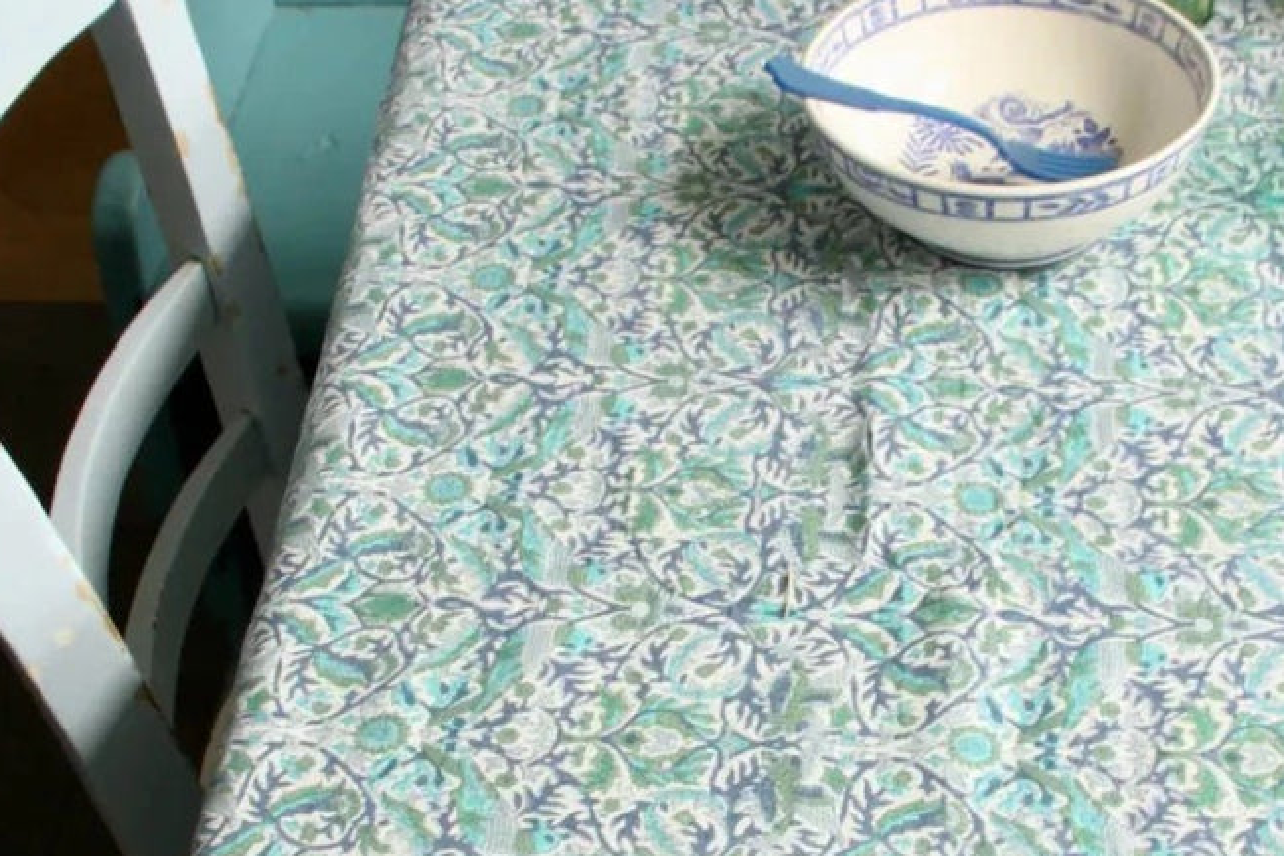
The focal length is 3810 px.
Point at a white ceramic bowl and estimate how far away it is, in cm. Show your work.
Pixel: (1022, 91)
Endpoints: (808, 115), (1215, 95)
Apparent span = √((1215 - 808)² + (115 - 95)²) = 407 px
Real span ≈ 15.9 cm
Distance = focal length × real span / apparent span = 3810 × 15.9 / 407 = 148.8 cm
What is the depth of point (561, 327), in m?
1.388
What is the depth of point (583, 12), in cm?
156.9
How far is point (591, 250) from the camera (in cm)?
142.6
